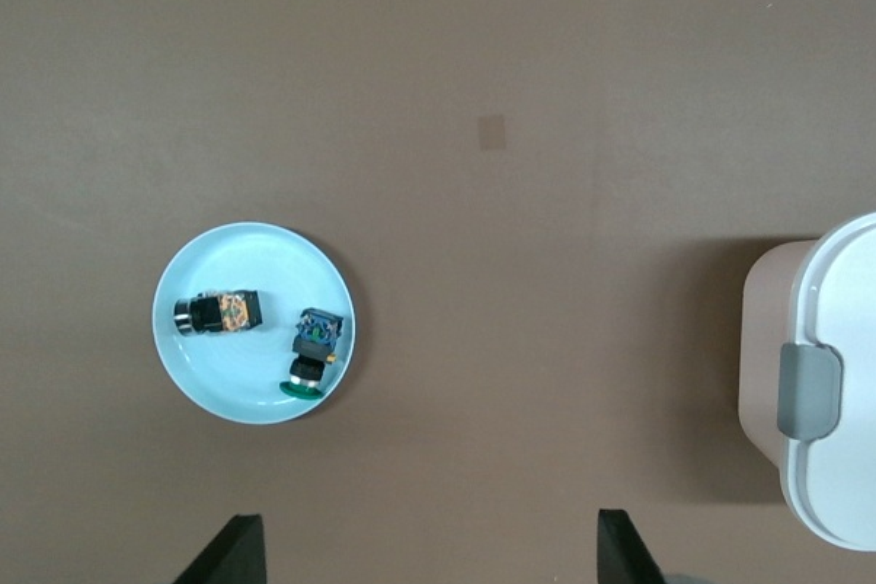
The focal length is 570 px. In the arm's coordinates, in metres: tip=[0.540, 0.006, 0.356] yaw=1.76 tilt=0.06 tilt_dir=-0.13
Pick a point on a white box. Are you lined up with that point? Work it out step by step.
White box: pixel (875, 391)
Going straight down, the gripper lands at: (466, 321)
Gap right in the image ~ 0.275 m
Gap up in the image ~ -0.026 m
Image right, in the arm's axes = (cos(yaw), sin(yaw)) = (cos(1.76), sin(1.76)) = (-0.188, 0.982)
Image up, in the arm's axes = (-sin(yaw), cos(yaw)) = (-0.982, -0.188)
Move = gap right * image right + gap up * image up = 0.275 * (-0.188, 0.982) + (-0.026) * (-0.982, -0.188) = (-0.026, 0.275) m
Goal = tip + move = (0.540, 0.006) + (-0.026, 0.275) = (0.514, 0.281) m
Length of the move = sqrt((-0.026)**2 + 0.275**2) = 0.276 m
Lined up (within 0.02 m)? 0.276 >= 0.02, so no
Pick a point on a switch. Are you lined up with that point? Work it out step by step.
Switch: pixel (219, 312)
Going straight down, the gripper lands at: (466, 321)
Gap right in the image ~ -0.219 m
Gap up in the image ~ 0.015 m
Image right, in the arm's axes = (cos(yaw), sin(yaw)) = (cos(1.76), sin(1.76)) = (-0.188, 0.982)
Image up, in the arm's axes = (-sin(yaw), cos(yaw)) = (-0.982, -0.188)
Move = gap right * image right + gap up * image up = -0.219 * (-0.188, 0.982) + 0.015 * (-0.982, -0.188) = (0.026, -0.218) m
Goal = tip + move = (0.540, 0.006) + (0.026, -0.218) = (0.566, -0.212) m
Length of the move = sqrt(0.026**2 + (-0.218)**2) = 0.220 m
Lined up (within 0.02 m)? 0.220 >= 0.02, so no
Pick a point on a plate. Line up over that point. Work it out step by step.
Plate: pixel (249, 251)
Going straight down, the gripper lands at: (466, 321)
Gap right in the image ~ -0.198 m
Gap up in the image ~ 0.068 m
Image right, in the arm's axes = (cos(yaw), sin(yaw)) = (cos(1.76), sin(1.76)) = (-0.188, 0.982)
Image up, in the arm's axes = (-sin(yaw), cos(yaw)) = (-0.982, -0.188)
Move = gap right * image right + gap up * image up = -0.198 * (-0.188, 0.982) + 0.068 * (-0.982, -0.188) = (-0.030, -0.207) m
Goal = tip + move = (0.540, 0.006) + (-0.030, -0.207) = (0.510, -0.201) m
Length of the move = sqrt((-0.030)**2 + (-0.207)**2) = 0.209 m
Lined up to begin with (within 0.02 m)? 0.209 >= 0.02, so no
